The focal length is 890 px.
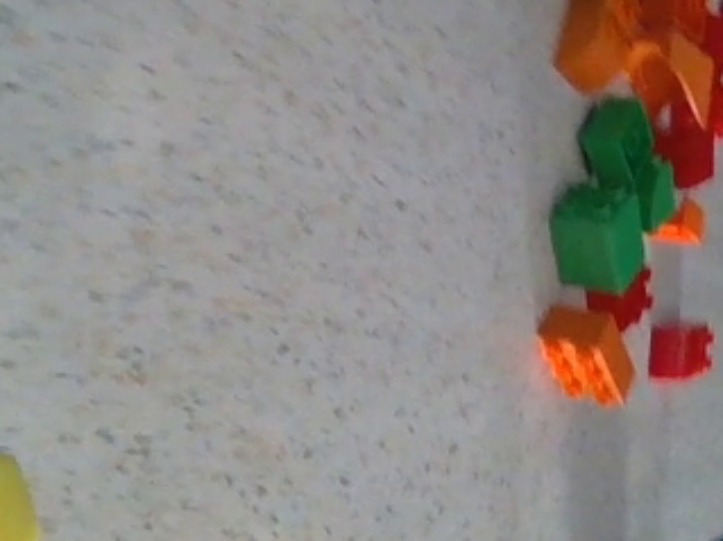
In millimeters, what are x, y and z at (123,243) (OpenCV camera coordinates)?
(-60, -7, 232)

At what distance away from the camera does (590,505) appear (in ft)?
1.584

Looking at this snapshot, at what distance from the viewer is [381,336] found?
0.319 metres

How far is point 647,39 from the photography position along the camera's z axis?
0.423 metres

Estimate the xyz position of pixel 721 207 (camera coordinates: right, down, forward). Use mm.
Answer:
(254, -44, 598)

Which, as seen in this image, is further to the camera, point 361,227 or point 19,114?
point 361,227

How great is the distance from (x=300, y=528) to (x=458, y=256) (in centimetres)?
11.8

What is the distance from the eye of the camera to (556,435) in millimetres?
439

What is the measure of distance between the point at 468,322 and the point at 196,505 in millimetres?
140

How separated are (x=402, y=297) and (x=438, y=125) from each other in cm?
6.6

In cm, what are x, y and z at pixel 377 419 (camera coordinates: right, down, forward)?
(0.6, 5.3, 32.4)

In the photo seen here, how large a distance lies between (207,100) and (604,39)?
21.3 centimetres

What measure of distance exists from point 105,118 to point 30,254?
37 mm

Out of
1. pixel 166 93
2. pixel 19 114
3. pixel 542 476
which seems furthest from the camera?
pixel 542 476

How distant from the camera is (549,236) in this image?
0.407 meters

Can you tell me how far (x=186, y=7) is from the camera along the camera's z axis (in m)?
0.234

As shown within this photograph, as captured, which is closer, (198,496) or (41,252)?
(41,252)

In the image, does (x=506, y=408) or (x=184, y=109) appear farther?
(x=506, y=408)

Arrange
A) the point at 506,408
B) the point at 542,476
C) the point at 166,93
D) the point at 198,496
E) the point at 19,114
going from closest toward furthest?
1. the point at 19,114
2. the point at 166,93
3. the point at 198,496
4. the point at 506,408
5. the point at 542,476

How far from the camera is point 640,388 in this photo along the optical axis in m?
0.519

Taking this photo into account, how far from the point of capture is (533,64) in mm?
374

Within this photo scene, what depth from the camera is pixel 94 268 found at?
22.7 centimetres

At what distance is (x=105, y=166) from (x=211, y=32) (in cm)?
4.8
